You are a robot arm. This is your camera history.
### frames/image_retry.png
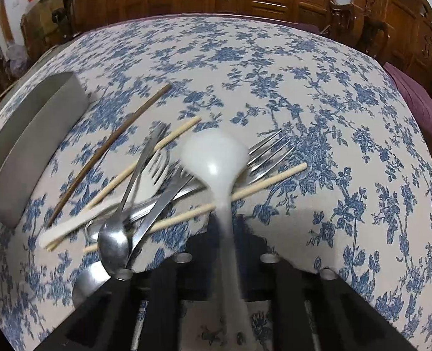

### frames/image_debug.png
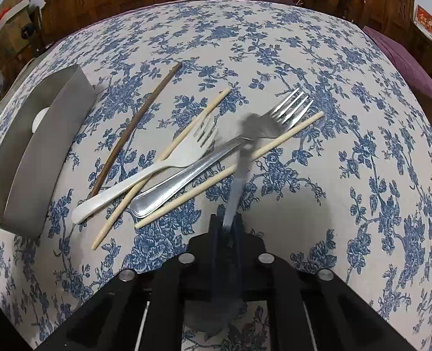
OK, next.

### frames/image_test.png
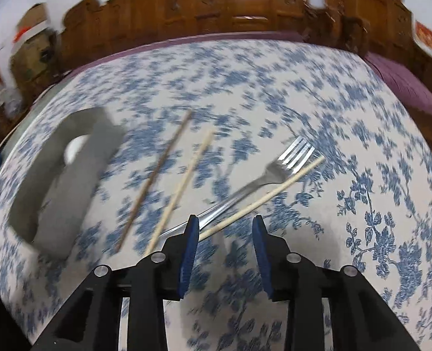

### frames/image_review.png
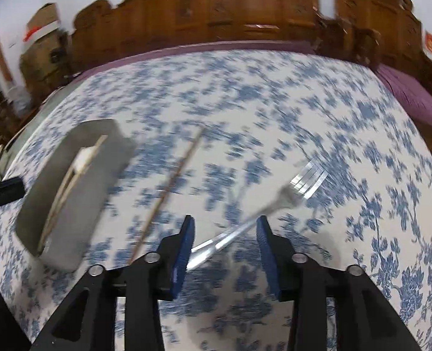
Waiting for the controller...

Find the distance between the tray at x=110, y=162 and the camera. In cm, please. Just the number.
22.1
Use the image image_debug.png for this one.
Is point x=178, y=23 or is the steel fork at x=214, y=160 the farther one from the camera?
point x=178, y=23
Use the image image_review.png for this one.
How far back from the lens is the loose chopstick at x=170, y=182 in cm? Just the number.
22.2
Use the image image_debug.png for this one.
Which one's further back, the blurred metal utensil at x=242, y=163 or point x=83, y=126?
point x=83, y=126
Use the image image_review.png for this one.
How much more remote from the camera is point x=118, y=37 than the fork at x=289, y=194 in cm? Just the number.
89.6
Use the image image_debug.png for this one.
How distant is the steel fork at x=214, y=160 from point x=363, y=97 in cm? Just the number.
20.9
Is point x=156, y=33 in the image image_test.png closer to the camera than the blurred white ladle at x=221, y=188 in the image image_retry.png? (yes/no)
no
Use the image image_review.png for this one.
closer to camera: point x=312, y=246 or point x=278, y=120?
point x=312, y=246
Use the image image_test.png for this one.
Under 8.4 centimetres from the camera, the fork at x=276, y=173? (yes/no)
no
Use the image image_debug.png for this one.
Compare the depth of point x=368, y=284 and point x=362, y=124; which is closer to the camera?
point x=368, y=284
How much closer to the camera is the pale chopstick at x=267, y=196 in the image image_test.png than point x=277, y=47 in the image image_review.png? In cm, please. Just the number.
61.5
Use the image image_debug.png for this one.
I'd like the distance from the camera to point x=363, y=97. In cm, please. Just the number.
17.7
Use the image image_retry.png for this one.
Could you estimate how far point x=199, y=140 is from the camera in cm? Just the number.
14.6
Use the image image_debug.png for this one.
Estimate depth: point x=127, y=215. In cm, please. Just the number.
13.8
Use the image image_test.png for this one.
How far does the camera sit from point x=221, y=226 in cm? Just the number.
16.8
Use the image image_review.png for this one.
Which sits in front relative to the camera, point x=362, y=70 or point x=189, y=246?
point x=189, y=246
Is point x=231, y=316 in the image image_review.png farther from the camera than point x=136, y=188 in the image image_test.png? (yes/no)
no
